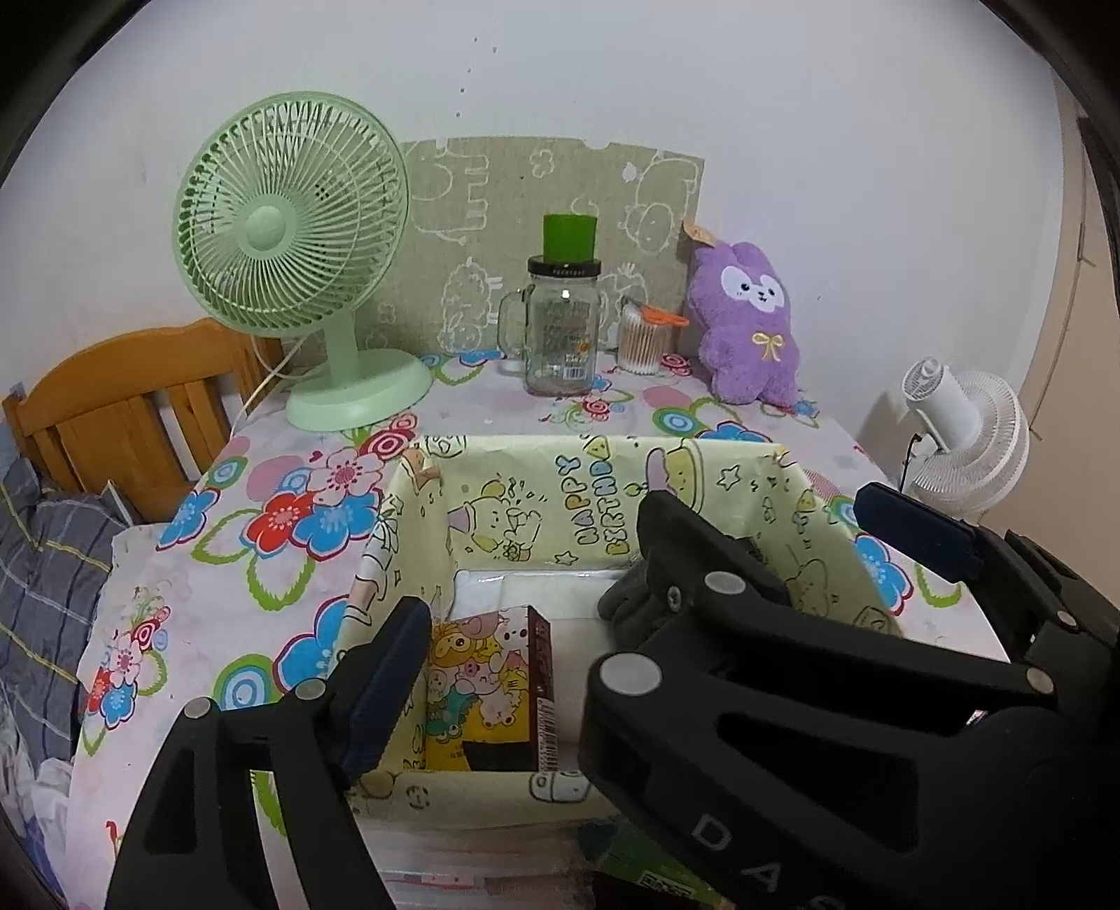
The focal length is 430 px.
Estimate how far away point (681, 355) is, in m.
0.551
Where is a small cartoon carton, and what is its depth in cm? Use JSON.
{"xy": [491, 712], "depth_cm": 14.5}
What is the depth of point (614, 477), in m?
0.211
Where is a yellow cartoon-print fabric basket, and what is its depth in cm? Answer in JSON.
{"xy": [495, 503], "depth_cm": 21.4}
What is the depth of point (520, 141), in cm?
37.8
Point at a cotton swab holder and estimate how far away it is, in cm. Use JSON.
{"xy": [643, 327], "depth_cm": 45.9}
